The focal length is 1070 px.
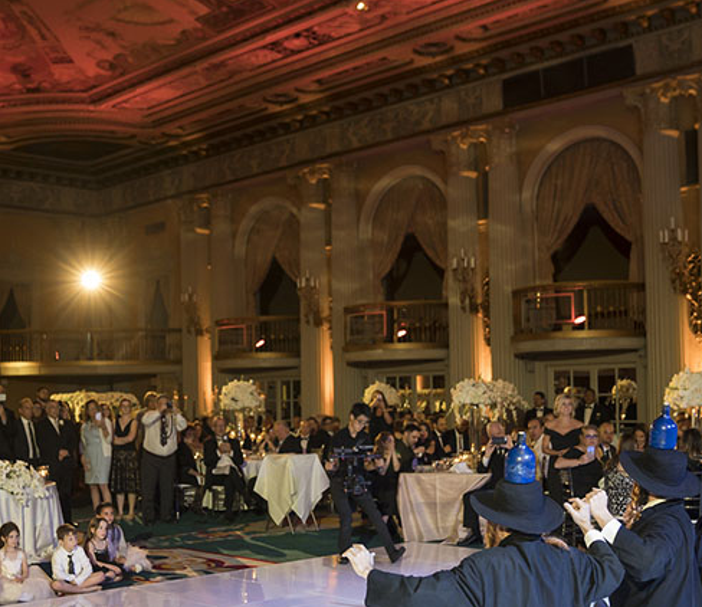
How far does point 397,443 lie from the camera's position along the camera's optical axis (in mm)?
11383

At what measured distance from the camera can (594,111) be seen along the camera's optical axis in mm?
16725

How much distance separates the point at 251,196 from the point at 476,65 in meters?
6.39

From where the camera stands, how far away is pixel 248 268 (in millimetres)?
22428

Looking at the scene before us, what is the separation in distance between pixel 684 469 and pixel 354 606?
378 cm

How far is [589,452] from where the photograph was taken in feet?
30.8

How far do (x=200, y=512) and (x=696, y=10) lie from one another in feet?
31.9

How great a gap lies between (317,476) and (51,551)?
377cm

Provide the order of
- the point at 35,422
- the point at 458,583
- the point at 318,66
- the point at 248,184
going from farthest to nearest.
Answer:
1. the point at 248,184
2. the point at 318,66
3. the point at 35,422
4. the point at 458,583

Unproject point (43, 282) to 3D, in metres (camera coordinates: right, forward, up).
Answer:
(-6.93, 24.64, 0.45)

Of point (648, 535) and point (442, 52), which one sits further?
point (442, 52)

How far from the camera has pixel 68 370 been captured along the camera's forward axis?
22.9 meters

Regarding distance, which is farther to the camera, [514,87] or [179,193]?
[179,193]

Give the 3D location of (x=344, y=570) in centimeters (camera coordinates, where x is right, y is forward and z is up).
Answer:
(-6, 904, -228)

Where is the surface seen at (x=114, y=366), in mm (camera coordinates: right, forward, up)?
(-5016, 22947, -1342)

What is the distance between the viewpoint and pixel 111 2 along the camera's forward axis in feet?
56.8

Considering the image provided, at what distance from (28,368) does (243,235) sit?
17.8 ft

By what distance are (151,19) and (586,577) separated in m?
15.7

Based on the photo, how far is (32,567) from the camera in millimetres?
8335

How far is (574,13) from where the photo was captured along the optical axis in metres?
16.0

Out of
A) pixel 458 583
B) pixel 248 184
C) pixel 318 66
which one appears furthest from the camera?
pixel 248 184

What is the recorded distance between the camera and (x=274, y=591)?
802cm

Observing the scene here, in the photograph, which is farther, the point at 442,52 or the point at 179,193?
the point at 179,193
